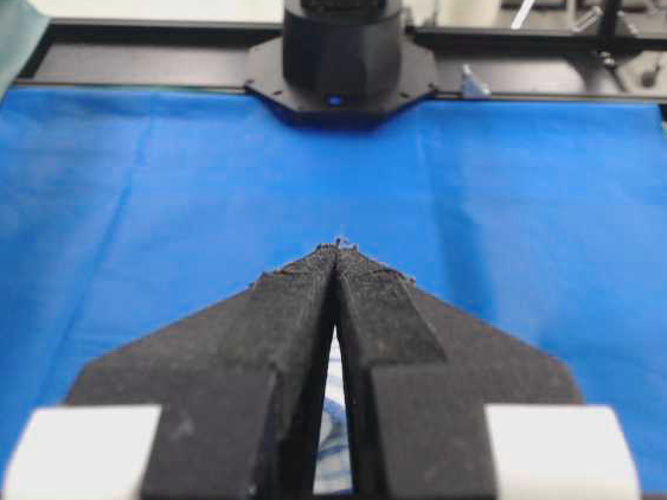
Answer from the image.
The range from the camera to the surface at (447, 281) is five hundred eighty-four millimetres.
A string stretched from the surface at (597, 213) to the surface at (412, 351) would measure six hundred eighteen millimetres.
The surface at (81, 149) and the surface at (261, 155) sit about one hundred seventy-nine millimetres from each other.
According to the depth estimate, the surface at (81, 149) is seven hundred forty millimetres from the camera.
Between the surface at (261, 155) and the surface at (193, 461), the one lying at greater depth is the surface at (261, 155).
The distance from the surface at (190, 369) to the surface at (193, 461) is fifteen millimetres.
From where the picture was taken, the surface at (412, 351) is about ninety-nine millimetres away.
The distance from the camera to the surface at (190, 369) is ninety-four millimetres.
